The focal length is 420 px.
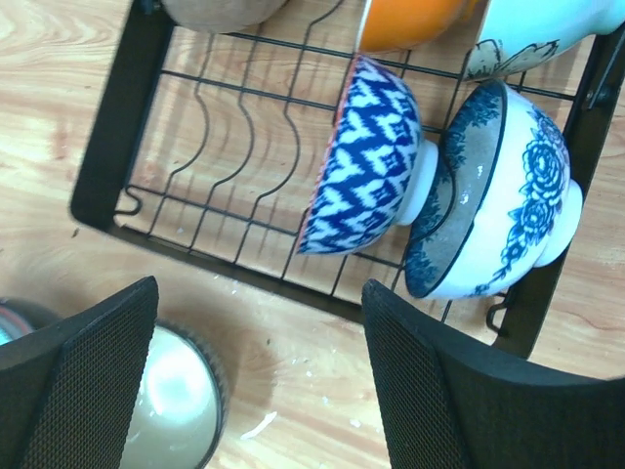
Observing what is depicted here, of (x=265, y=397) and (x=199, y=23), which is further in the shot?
(x=265, y=397)

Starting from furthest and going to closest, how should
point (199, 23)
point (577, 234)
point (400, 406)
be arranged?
point (577, 234) > point (199, 23) > point (400, 406)

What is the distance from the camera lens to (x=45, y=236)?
348 millimetres

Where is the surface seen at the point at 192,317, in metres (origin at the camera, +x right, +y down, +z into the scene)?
(-0.094, 0.065, 0.323)

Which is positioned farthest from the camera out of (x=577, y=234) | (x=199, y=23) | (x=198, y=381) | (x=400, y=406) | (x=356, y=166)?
(x=198, y=381)

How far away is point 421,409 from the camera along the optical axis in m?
0.09

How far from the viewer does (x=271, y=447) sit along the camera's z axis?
31.1 cm

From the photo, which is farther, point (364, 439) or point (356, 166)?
point (364, 439)

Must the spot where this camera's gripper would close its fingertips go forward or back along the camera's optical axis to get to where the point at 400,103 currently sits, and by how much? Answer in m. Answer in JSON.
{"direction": "forward", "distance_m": 0.051}

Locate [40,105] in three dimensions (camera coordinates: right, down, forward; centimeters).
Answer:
(-24.3, -11.6, 35.2)

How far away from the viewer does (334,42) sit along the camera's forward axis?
31.2 centimetres

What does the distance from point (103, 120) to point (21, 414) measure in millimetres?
243

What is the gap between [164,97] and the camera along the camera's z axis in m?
0.33

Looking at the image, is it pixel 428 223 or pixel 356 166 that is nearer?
pixel 356 166

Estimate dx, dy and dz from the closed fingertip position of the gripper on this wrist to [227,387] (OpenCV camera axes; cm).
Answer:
(-4.0, 8.7, 13.9)

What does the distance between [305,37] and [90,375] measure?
289 mm

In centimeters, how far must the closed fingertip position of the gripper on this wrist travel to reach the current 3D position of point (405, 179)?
9.5

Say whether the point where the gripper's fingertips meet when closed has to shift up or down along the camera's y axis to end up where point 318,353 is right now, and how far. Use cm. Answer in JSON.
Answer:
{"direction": "down", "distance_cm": 6.8}

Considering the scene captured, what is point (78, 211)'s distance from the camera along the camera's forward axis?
10.45 inches

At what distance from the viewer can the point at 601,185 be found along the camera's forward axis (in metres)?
0.28

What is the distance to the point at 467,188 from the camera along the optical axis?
274 millimetres

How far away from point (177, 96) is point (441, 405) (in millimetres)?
319

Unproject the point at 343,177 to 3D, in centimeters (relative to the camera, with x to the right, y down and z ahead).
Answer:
(1.3, -2.5, 18.9)

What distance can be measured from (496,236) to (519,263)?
2.1cm

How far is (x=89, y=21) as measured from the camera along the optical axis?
0.35m

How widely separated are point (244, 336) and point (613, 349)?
0.24 m

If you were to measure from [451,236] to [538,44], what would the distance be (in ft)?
0.37
